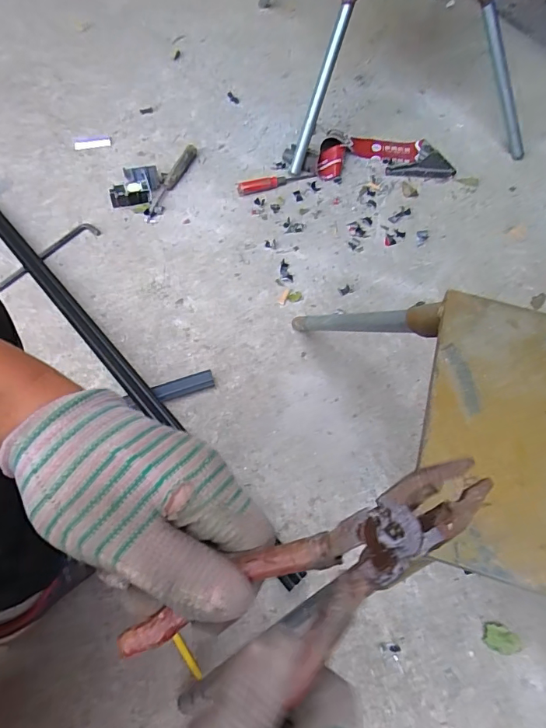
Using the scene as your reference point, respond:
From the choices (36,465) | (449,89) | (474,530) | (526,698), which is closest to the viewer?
(36,465)

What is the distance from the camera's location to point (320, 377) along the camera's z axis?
0.79 m

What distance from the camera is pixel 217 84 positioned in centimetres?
113.9

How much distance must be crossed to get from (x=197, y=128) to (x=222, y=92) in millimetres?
137

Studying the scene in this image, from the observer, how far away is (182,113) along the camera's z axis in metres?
1.11

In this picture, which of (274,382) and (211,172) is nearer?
(274,382)

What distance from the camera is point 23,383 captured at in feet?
0.70

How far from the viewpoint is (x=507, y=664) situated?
59.6 cm

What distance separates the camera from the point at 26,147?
1.03 meters

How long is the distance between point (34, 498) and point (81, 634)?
0.53 meters

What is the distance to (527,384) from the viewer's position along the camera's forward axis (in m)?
0.35

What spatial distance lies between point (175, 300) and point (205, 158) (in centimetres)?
40.5

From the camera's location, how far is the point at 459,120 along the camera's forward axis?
3.641 ft

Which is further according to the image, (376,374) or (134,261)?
(134,261)

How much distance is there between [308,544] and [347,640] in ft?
1.65

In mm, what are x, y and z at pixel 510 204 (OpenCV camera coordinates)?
(523, -351, 990)

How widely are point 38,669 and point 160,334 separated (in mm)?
512

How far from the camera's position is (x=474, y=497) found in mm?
192

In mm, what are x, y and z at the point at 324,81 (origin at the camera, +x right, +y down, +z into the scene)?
(108, -591, 943)

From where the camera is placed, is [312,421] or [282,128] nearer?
[312,421]

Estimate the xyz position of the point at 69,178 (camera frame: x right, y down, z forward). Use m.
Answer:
(-0.446, -0.408, 0.988)

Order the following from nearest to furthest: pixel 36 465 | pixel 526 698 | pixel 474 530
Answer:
1. pixel 36 465
2. pixel 474 530
3. pixel 526 698

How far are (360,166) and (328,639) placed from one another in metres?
1.03
